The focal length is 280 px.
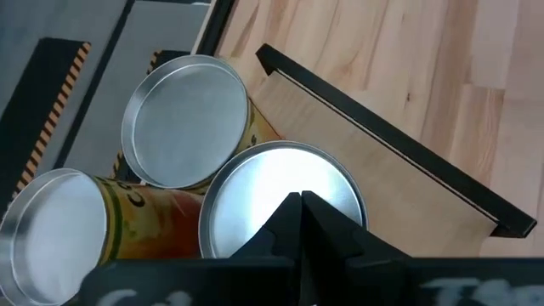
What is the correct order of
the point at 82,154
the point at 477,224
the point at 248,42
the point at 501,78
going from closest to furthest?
1. the point at 477,224
2. the point at 501,78
3. the point at 248,42
4. the point at 82,154

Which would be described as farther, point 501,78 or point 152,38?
point 152,38

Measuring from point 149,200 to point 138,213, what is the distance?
17 mm

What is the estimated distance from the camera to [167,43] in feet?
4.944

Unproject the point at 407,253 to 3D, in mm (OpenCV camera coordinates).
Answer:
(87, 64, 180)

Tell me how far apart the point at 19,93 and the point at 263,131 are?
2278 mm

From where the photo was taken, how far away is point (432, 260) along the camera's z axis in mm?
36

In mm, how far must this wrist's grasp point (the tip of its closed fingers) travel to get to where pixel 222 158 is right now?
39

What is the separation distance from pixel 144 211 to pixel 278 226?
0.115m

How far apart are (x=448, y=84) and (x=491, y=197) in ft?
0.813

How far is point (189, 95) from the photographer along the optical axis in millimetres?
135

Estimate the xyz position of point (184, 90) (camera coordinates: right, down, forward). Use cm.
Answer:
(-4.5, -3.2, 13.7)

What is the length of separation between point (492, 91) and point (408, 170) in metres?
0.233

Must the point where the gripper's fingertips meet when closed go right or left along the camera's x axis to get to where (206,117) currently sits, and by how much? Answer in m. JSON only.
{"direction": "left", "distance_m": 0.042}

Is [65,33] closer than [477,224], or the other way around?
[477,224]

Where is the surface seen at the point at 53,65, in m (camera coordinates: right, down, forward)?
(-1.386, -0.563, 1.703)

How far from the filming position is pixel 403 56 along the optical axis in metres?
0.367

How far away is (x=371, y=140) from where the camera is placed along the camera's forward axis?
0.205 metres

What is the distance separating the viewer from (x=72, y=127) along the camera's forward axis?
152.9 cm

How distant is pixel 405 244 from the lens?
0.181 m

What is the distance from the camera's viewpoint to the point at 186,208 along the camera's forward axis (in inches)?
7.99

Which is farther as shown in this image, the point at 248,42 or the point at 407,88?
the point at 248,42

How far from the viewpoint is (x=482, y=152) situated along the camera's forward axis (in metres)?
0.315

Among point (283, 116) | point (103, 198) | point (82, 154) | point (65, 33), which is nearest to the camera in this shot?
point (103, 198)

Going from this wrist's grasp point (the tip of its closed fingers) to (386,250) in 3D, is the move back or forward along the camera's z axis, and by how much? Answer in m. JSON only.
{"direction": "back", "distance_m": 0.048}

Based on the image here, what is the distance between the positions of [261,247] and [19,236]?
15.2 centimetres

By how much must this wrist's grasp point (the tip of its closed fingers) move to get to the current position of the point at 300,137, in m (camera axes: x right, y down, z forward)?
(0.010, -0.034, 0.109)
